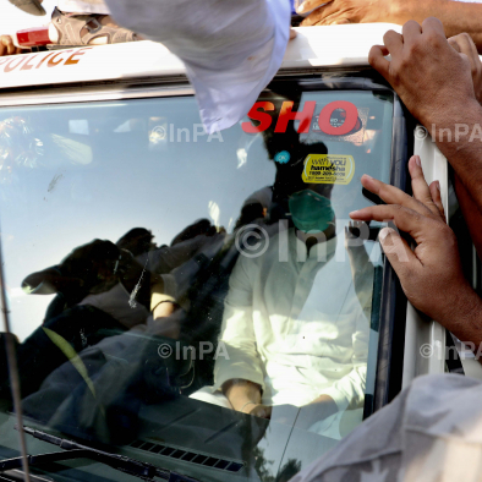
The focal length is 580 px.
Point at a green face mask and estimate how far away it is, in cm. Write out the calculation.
Location: (311, 211)
Edges: (290, 196), (328, 225)
Size in the image = sqrt((328 - 290)^2 + (225 - 196)^2) = 48 px
True size: about 12.4 cm
Depth = focal length * true size / size in the image = 580 * 12.4 / 48 = 149.8 cm
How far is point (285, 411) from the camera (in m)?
1.35
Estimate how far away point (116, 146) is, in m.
1.70
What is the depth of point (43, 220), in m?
1.71
